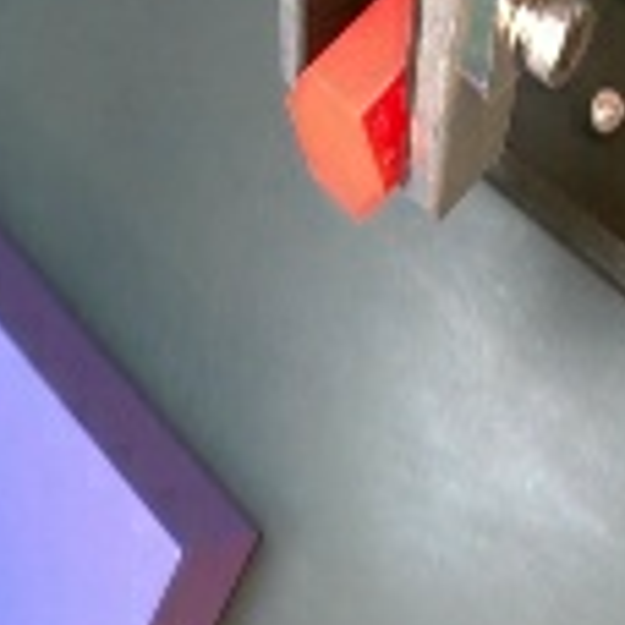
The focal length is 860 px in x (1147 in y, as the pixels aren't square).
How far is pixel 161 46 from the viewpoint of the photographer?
1.106 feet

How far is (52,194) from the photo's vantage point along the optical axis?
35.4 cm

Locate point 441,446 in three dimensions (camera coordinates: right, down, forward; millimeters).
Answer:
(42, 33, 281)

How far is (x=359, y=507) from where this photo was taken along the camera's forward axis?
29.1 centimetres

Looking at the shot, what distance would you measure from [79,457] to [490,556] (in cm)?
13.2

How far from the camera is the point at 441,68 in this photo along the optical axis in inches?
5.04

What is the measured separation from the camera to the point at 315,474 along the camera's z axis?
298mm

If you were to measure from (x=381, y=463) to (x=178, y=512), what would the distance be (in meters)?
0.068

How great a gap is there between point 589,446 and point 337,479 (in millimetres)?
84

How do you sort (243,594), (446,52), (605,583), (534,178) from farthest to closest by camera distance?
1. (243,594)
2. (605,583)
3. (534,178)
4. (446,52)

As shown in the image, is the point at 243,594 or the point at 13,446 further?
the point at 243,594

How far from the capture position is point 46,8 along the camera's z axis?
0.363m

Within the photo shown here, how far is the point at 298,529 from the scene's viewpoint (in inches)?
11.78

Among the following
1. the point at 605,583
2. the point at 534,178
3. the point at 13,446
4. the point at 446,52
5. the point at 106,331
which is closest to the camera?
the point at 446,52

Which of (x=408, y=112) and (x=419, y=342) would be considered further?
(x=419, y=342)

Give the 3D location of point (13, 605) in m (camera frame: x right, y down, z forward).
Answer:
(-0.096, 0.071, 0.279)

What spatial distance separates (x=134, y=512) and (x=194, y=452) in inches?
2.22

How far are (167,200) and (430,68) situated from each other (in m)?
0.213

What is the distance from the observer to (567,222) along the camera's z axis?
0.728 feet

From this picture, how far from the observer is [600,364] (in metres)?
0.262

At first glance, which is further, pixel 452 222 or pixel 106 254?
pixel 106 254

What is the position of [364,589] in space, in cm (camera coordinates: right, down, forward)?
(1.7, 6.9, 28.8)

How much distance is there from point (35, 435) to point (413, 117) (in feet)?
0.599
